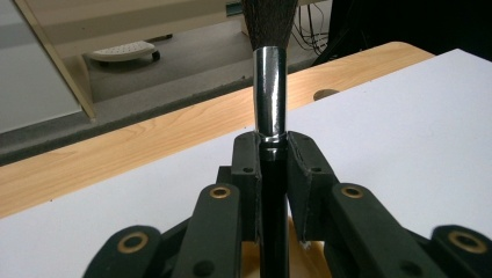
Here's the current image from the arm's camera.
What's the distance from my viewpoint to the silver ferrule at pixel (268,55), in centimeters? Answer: ~8.7 cm
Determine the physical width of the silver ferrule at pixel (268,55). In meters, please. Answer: ~0.011 m
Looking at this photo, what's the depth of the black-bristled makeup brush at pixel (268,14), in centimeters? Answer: ~8.6 cm
